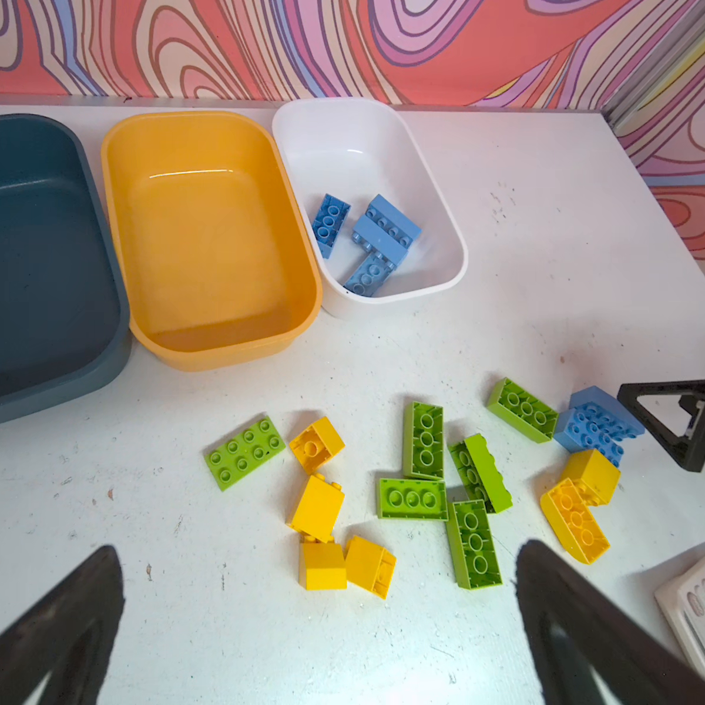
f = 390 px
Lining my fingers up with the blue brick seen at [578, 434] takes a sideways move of 10.8 inches right.
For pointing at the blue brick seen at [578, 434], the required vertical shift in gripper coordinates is down.
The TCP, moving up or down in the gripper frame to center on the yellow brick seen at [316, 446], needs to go 5.6 inches down.
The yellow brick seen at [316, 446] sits 10.1 inches from the gripper's fingertips.
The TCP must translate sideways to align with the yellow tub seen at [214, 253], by 3.9 inches left.
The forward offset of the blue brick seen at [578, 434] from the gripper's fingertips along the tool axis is 10.1 inches.
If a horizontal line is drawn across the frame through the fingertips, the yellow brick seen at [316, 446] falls above it.
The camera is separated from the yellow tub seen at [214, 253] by 16.2 inches.
